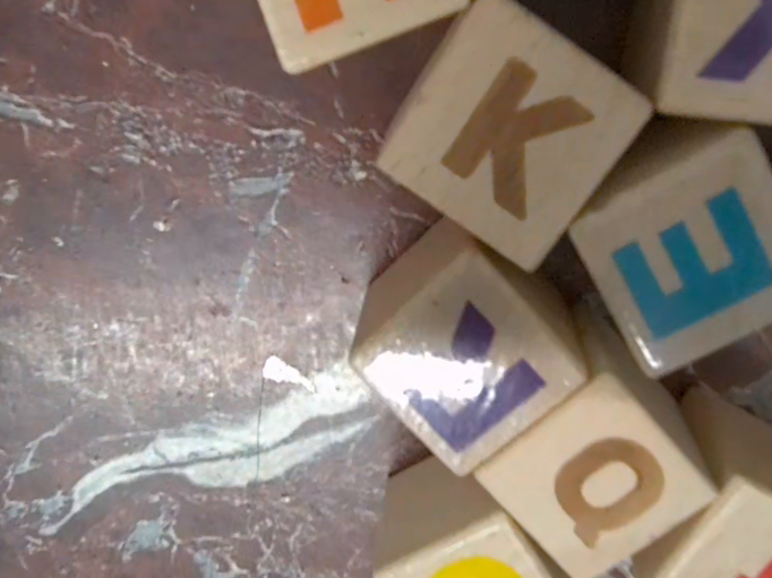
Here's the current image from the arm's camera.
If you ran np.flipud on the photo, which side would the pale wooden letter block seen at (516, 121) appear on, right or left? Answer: right
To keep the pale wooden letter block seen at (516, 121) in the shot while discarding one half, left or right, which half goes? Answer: left
